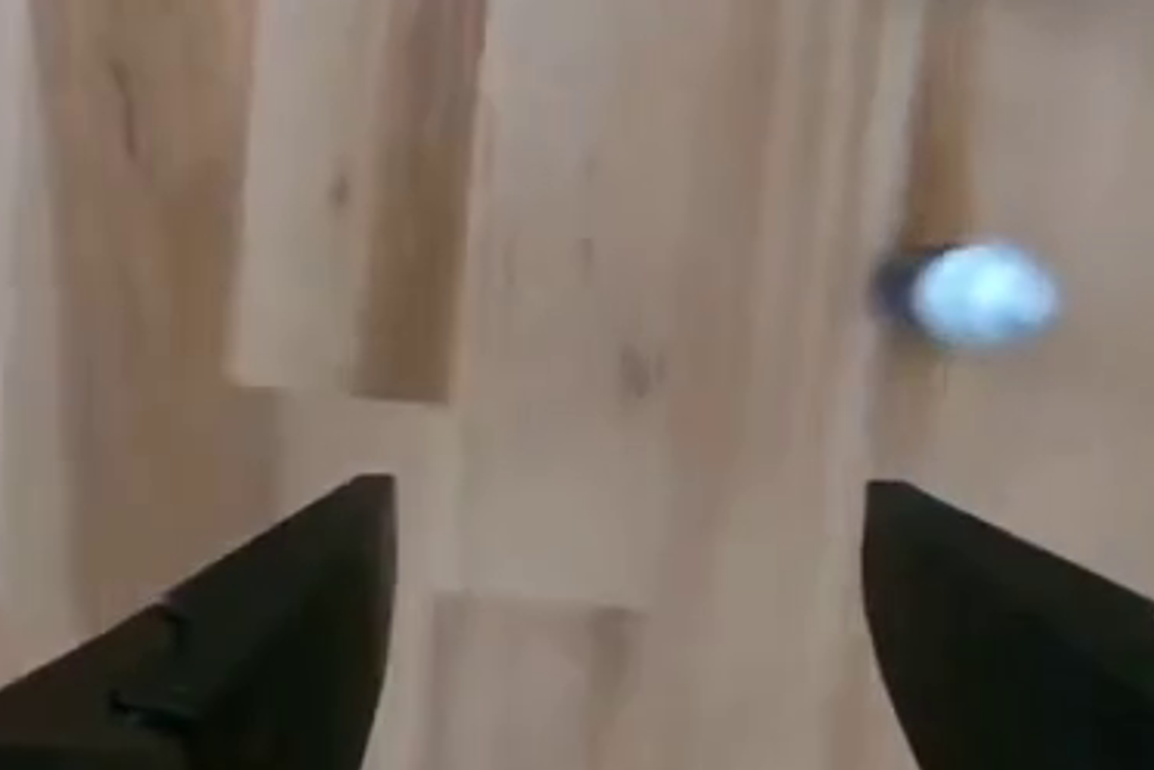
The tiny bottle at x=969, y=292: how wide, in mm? The true width of the tiny bottle at x=969, y=292 is 18mm.
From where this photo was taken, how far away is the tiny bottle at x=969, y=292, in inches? The tiny bottle at x=969, y=292 sits 6.8in from the camera.
